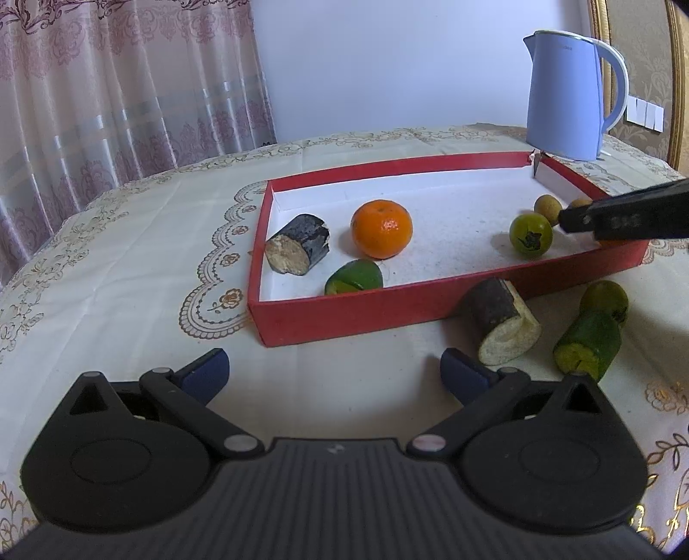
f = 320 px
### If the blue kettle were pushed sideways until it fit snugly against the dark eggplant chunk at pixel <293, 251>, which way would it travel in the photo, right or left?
left

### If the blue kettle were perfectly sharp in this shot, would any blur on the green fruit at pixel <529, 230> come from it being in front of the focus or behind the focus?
in front of the focus

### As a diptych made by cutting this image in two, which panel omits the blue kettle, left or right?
left

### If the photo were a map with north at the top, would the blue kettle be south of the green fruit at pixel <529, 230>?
no

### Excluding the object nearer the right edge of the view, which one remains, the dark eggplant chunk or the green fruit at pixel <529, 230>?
the dark eggplant chunk

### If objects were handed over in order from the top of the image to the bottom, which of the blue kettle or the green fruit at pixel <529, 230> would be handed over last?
the green fruit

